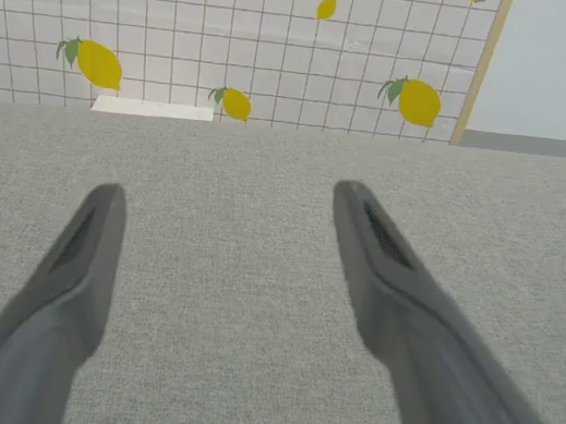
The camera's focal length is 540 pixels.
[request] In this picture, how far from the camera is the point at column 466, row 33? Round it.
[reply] 92 cm
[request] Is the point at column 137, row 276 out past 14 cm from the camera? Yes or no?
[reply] yes
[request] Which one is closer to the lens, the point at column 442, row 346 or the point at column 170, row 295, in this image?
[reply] the point at column 442, row 346
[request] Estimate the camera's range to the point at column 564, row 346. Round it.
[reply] 30 cm
